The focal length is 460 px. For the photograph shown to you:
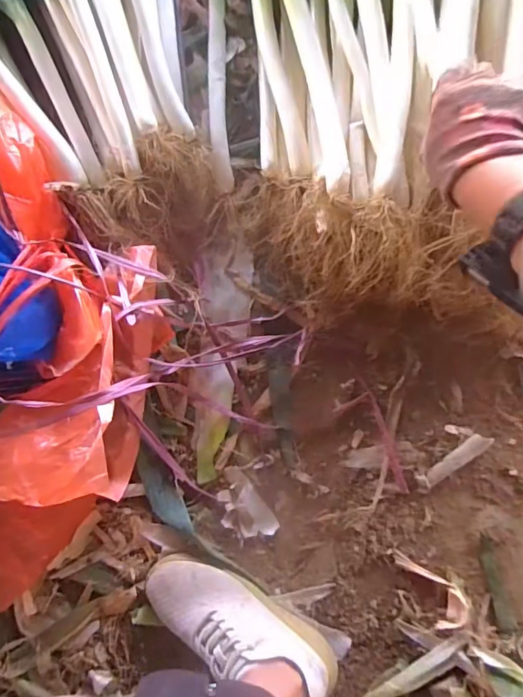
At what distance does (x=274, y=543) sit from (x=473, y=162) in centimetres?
48.1

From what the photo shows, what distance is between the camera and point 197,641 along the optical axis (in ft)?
1.709

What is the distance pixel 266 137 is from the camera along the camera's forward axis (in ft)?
2.054

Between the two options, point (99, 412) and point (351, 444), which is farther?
point (351, 444)

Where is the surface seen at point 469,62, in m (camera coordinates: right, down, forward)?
(0.201, -0.283, 0.486)

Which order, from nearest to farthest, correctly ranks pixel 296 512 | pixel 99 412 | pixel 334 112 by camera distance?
pixel 99 412, pixel 334 112, pixel 296 512

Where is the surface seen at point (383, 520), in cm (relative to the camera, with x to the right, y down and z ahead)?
(15.0, 22.0, 61.2)

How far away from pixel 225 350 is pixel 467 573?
415 mm

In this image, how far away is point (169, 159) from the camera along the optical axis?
0.577m

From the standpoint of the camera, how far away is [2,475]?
50.3cm

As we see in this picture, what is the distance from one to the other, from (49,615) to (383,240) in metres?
0.622

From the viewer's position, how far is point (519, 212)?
330 mm

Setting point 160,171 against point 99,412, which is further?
point 160,171

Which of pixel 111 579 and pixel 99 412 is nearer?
pixel 99 412

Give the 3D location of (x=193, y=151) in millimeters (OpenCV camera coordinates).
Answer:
(-94, -260, 597)

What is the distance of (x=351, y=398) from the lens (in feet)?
2.061

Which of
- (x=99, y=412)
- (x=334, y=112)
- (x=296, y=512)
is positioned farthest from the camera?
(x=296, y=512)

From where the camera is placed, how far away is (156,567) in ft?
1.848

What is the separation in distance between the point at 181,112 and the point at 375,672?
0.761 meters

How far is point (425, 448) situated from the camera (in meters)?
0.630

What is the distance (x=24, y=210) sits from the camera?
57.0 cm

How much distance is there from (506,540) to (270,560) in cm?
29.9

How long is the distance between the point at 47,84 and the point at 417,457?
72.5 cm
